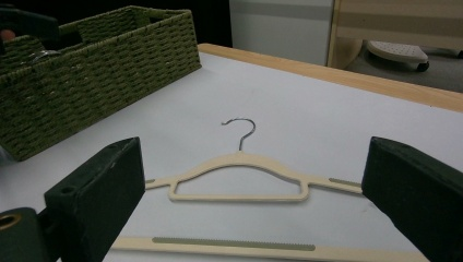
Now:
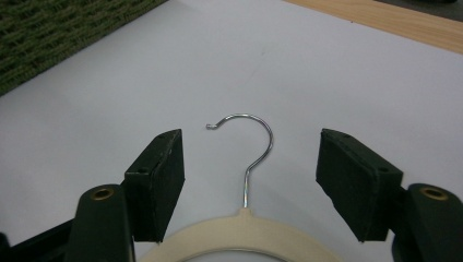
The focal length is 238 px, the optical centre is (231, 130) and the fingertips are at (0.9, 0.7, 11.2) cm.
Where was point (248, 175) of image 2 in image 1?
[241, 140]
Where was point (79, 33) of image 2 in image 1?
[151, 85]
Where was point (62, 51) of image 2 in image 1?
[141, 94]
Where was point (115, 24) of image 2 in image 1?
[168, 81]
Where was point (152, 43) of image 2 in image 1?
[190, 89]
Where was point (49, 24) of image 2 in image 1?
[138, 80]
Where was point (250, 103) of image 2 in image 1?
[245, 114]
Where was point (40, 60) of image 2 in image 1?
[130, 98]
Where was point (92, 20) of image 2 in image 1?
[158, 78]
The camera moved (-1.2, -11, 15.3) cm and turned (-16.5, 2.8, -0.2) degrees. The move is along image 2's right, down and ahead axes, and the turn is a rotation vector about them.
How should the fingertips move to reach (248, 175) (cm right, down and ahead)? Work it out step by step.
Same point in image 1: (241, 140)
Lens distortion: small
With the camera's turn undone = (241, 140) rotated by (16.5, -2.8, 0.2) degrees = (229, 70)
Disparity in y = 70 - 175 = -105 px
Pixels from centre = 70 - 130 = -60 px
Depth = (focal length * move down - pixels from centre * move ahead) / disparity = (238 * (-11) - (-60) * 15.3) / (-105) = (-2618 - (-918)) / (-105) = -1700 / (-105) = 16.2 cm
Right of the camera = (x - centre x) * depth / focal length = (248 - 231) * 16.2 / 238 = 1.2 cm
Down from the camera = (y - centre y) * depth / focal length = (175 - 130) * 16.2 / 238 = 3.1 cm
From the fingertips = (right, down, depth) - fingertips = (1.2, 3.1, 16.2) - (0.9, 0.7, 11.2) = (0.3, 2.4, 5.0) cm
Between the fingers? no
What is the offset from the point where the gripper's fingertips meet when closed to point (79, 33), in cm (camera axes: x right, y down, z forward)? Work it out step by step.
Same point in image 1: (151, 85)
Lens distortion: small
With the camera's turn undone = (151, 85) rotated by (16.5, -2.8, 0.2) degrees = (129, 6)
Disparity in x = 129 - 79 = 50 px
Pixels from centre = 129 - 231 = -102 px
Depth = (focal length * move right - pixels from centre * move ahead) / disparity = (238 * (-1.2) - (-102) * 15.3) / 50 = (-285.6 - (-1560.6)) / 50 = 1275 / 50 = 25.5 cm
Right of the camera ≈ -16.5 cm
Down from the camera ≈ -10.5 cm
From the fingertips = (right, down, depth) - fingertips = (-16.5, -10.5, 25.5) - (0.9, 0.7, 11.2) = (-17.4, -11.2, 14.3) cm
Between the fingers? no
